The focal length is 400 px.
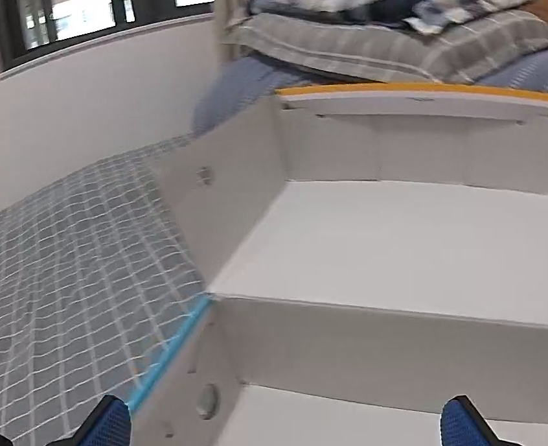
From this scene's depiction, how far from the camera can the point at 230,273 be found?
0.354m

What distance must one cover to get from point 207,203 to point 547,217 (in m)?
0.339

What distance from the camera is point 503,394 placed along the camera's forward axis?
0.883 feet

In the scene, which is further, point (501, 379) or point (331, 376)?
point (331, 376)

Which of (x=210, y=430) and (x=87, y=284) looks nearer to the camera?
(x=210, y=430)

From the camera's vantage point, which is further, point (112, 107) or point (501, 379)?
point (112, 107)

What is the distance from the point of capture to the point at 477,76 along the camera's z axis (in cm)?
46.8

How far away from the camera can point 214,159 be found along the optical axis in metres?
0.356

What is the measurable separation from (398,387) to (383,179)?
248 mm

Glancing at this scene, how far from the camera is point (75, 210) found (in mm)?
926

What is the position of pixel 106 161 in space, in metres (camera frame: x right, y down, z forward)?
(-0.499, -0.198, 1.121)

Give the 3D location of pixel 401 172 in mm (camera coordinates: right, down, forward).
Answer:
(148, -62, 451)

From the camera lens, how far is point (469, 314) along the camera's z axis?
256mm

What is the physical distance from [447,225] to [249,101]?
556 mm

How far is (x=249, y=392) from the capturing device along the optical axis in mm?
374

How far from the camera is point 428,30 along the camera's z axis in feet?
1.505

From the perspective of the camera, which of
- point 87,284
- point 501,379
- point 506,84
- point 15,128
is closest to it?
point 501,379

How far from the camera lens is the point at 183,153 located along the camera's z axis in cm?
31.8

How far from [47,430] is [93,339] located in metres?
0.171

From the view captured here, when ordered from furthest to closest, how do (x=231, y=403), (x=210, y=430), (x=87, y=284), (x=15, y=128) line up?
1. (x=15, y=128)
2. (x=87, y=284)
3. (x=231, y=403)
4. (x=210, y=430)

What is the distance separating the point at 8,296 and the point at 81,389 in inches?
15.55

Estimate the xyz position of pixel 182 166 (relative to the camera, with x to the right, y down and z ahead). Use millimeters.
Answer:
(-73, -46, 315)

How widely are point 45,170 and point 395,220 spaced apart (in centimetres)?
106.1
